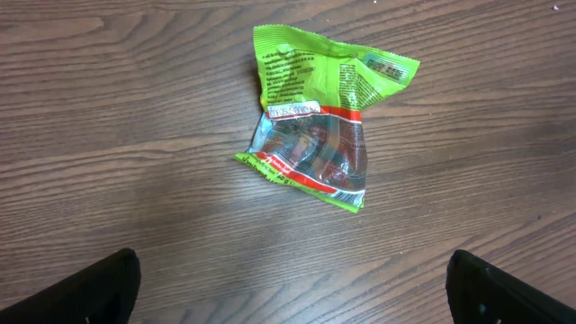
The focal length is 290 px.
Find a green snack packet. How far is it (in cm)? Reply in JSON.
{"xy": [327, 77], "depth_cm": 24.8}
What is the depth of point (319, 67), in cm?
24.7
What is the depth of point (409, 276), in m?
0.317
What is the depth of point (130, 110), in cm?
27.2
